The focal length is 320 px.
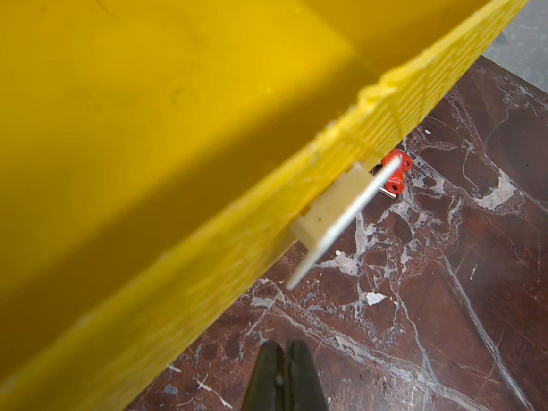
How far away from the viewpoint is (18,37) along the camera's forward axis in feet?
0.38

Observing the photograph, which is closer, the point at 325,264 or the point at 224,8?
the point at 224,8

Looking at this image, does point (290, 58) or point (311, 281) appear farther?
point (311, 281)

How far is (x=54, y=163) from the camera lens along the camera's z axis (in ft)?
0.34

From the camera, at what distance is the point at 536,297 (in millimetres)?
284

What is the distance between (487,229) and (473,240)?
24 mm

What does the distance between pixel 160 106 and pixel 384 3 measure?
10.1cm

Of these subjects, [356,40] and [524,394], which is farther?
[524,394]

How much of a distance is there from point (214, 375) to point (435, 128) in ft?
1.08

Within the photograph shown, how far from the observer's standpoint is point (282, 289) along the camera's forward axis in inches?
10.01

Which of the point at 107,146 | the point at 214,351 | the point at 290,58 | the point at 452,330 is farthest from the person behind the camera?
the point at 452,330

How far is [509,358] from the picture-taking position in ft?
0.84

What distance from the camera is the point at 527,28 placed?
0.45m

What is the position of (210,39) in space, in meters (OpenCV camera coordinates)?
(-0.028, -0.068, 0.134)

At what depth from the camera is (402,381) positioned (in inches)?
9.39

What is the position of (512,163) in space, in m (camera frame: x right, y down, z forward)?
(0.275, -0.046, 0.353)

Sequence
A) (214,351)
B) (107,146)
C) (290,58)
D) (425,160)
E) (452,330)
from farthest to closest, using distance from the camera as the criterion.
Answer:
(425,160), (452,330), (214,351), (290,58), (107,146)

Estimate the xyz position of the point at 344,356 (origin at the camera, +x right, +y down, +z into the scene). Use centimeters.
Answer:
(5.2, 10.2, 24.0)

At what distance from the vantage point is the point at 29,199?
0.323ft

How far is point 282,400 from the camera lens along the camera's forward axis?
75 millimetres

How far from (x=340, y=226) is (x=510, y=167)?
37.8 centimetres

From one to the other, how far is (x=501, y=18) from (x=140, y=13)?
0.13 m

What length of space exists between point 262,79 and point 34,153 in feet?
0.28
